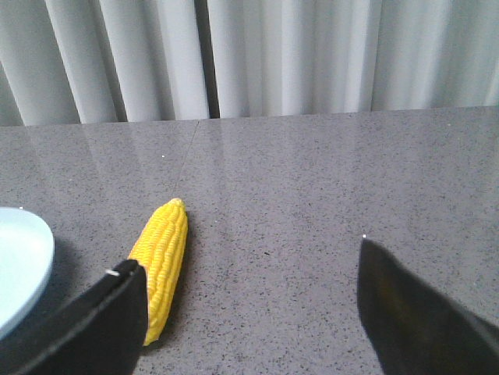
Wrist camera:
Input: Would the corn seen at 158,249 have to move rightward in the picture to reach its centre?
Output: Yes
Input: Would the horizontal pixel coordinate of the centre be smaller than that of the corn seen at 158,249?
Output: No
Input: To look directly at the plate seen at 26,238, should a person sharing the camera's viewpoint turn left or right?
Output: Left
